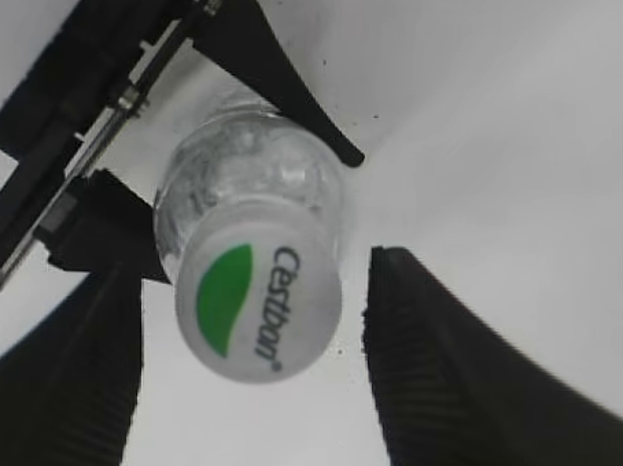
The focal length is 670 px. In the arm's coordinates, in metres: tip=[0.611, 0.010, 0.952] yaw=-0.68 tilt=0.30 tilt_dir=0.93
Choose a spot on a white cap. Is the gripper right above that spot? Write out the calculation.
White cap: at (258, 289)
Spot straight below the gripper: (257, 301)
Gap right in the image: about 0.000 m
Gap up in the image: about 0.003 m
Image right, in the arm's axes = (cos(yaw), sin(yaw)) = (cos(-0.68), sin(-0.68)) = (0.778, -0.629)
Image up, in the arm's axes = (-sin(yaw), cos(yaw)) = (0.629, 0.778)
Move = gap right * image right + gap up * image up = 0.000 * (0.778, -0.629) + 0.003 * (0.629, 0.778) = (0.002, 0.002) m
New position = tip + move = (0.611, 0.010) + (0.002, 0.002) = (0.613, 0.012) m
Length of the move = sqrt(0.002^2 + 0.002^2) = 0.003 m
Lined up (within 0.02 m)? 0.003 < 0.02, so yes
